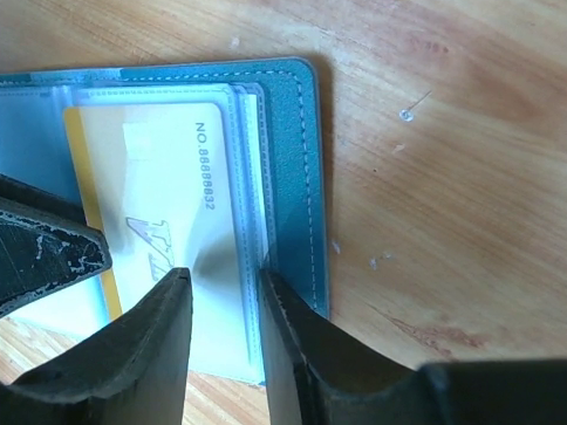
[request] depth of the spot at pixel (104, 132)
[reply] 145 millimetres
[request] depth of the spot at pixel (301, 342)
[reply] 89 millimetres
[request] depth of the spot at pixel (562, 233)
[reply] 117 millimetres
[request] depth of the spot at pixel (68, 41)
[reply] 153 millimetres
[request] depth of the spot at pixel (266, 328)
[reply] 133 millimetres
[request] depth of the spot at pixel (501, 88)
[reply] 111 millimetres
